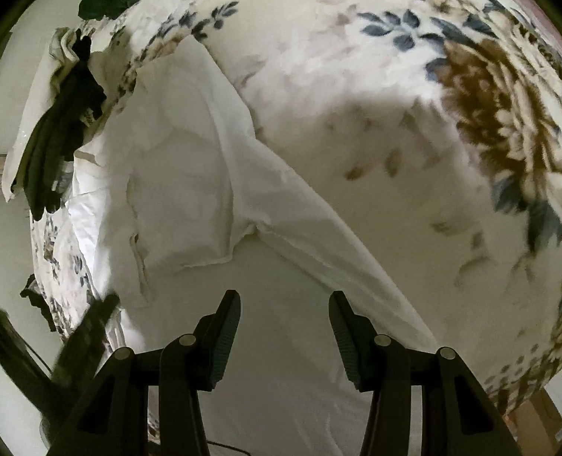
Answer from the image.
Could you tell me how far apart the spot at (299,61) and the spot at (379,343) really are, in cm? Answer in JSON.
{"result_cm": 26.9}
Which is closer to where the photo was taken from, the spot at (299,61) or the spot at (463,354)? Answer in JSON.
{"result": "spot at (463,354)"}
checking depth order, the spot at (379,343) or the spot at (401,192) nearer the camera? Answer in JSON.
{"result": "spot at (379,343)"}
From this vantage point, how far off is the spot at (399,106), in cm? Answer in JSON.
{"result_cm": 17.7}
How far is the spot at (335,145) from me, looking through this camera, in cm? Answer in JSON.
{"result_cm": 20.2}
